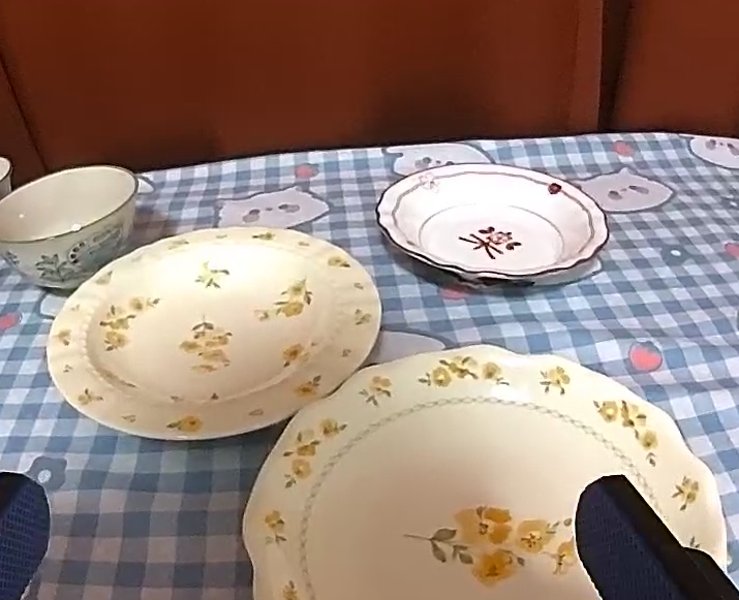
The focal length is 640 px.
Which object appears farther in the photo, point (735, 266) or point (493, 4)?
point (493, 4)

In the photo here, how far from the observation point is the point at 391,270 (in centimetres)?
46.8

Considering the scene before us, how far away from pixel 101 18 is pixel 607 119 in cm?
53.9

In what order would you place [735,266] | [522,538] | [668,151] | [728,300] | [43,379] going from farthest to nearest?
[668,151] > [735,266] > [728,300] > [43,379] > [522,538]

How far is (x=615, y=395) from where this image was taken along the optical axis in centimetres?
31.1

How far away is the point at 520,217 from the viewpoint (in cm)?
51.1

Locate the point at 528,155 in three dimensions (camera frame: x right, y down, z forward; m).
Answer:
(0.162, -0.145, 0.619)

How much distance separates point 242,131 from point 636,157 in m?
0.410

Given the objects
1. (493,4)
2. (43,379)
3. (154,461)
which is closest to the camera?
(154,461)

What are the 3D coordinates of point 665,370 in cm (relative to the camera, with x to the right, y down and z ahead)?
(18.8, 4.4, 37.2)

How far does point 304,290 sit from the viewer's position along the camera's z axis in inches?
16.41

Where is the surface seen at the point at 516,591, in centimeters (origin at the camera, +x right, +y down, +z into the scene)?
(6.6, 12.5, 25.1)

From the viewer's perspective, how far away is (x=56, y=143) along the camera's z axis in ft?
1.940

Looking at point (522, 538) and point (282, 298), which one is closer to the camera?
point (522, 538)

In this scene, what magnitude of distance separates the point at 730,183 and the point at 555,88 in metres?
0.213

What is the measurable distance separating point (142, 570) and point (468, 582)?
15.0 cm

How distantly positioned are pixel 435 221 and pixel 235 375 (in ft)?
0.733

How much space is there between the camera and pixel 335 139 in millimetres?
640

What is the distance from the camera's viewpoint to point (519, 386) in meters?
0.331

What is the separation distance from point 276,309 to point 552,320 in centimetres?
18.4

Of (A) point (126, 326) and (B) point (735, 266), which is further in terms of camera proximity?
(B) point (735, 266)

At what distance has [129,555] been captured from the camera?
27.3 cm

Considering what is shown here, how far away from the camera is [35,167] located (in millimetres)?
602
